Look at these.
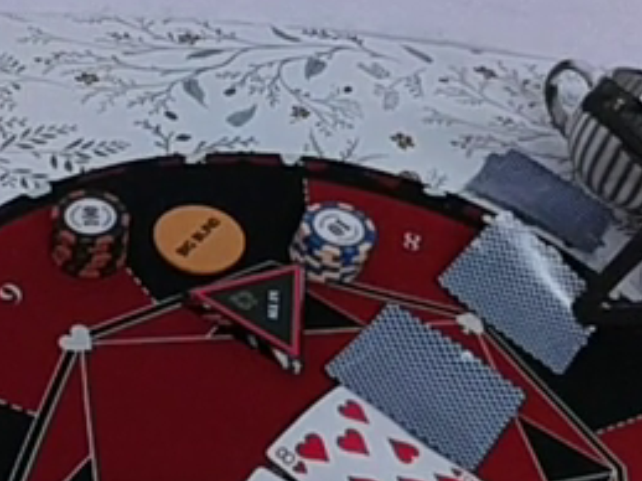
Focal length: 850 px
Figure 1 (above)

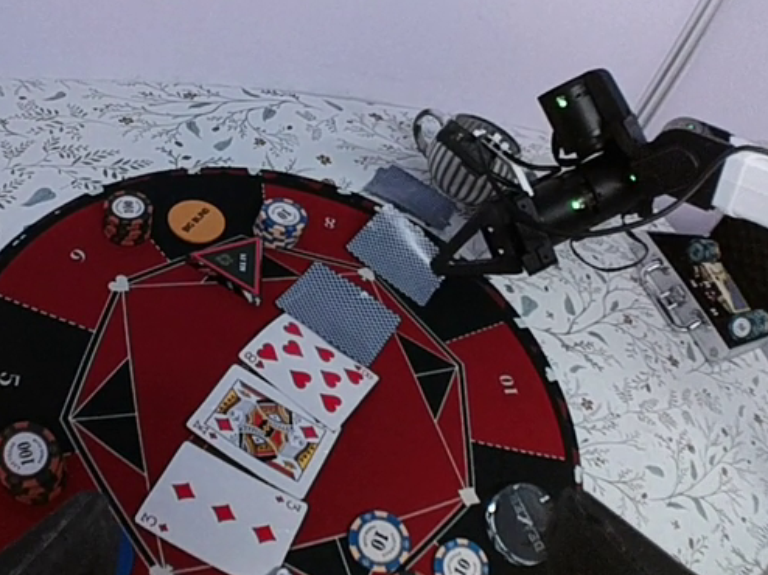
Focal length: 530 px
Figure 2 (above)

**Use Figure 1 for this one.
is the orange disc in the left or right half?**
left

